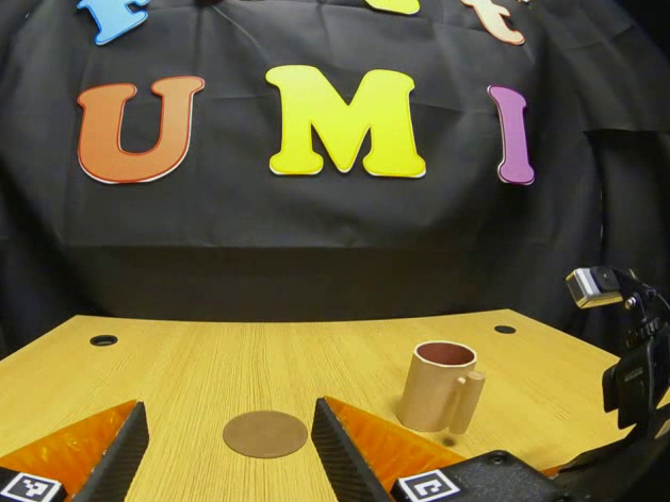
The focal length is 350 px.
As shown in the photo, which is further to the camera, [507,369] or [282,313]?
[282,313]

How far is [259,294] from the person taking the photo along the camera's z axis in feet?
2.174

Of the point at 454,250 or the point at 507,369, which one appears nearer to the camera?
the point at 507,369

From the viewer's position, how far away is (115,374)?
36.5 cm

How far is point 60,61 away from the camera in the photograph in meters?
0.486

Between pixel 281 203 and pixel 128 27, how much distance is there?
65.0 centimetres

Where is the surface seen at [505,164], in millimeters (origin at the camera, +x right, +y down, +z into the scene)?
(461, -250, 788)

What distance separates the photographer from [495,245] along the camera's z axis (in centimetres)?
81.8

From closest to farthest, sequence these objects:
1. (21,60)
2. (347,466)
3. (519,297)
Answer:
(347,466)
(21,60)
(519,297)

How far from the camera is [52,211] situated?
0.508m

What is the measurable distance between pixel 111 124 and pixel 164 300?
1.467 feet

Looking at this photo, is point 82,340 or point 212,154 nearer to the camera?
point 82,340

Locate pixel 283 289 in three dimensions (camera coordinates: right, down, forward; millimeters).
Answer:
(-101, 89, 675)

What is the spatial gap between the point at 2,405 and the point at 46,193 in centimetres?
50.5

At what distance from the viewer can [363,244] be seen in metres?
0.708

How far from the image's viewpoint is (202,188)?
0.625m

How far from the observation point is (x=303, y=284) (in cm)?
68.4

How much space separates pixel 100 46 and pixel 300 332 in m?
0.889

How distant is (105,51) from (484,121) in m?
0.942

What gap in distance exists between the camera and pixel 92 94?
0.537m

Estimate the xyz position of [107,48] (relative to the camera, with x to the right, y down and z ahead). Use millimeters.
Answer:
(-487, -577, 542)

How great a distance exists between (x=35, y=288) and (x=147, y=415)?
496 mm

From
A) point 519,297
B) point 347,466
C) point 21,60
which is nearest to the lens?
point 347,466
